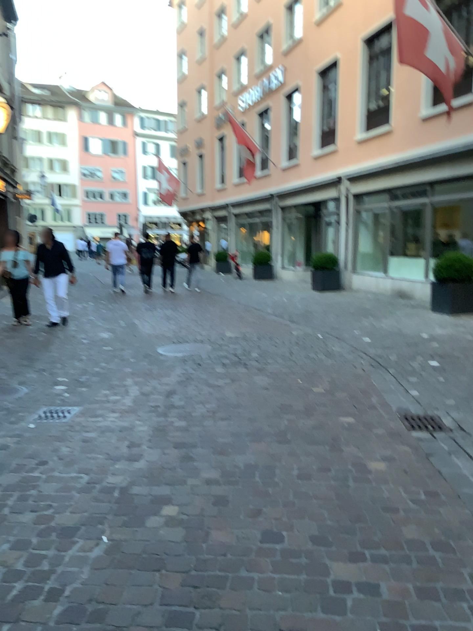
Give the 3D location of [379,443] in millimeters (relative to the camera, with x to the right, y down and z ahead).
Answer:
(978, 918, 3559)

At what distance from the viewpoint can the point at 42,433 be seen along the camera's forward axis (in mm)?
3736

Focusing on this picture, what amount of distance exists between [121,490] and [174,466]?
1.34 feet

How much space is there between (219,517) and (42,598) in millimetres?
884

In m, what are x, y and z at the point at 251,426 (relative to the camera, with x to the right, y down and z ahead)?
(0.12, 0.86, 3.83)

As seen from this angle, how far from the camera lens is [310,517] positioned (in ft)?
8.38

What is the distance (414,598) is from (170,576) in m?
0.92

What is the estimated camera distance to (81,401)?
14.7 feet

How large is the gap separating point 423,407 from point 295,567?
2.55m

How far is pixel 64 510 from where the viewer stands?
2.62 m

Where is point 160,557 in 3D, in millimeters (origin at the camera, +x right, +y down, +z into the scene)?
(-318, 1049, 2211)

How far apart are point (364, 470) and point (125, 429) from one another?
5.58 feet

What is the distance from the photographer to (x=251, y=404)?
4.29 m

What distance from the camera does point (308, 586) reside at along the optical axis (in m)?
1.98

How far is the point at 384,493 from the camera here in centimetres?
282

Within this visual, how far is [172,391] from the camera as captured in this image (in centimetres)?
463

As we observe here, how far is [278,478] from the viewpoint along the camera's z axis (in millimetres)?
2988
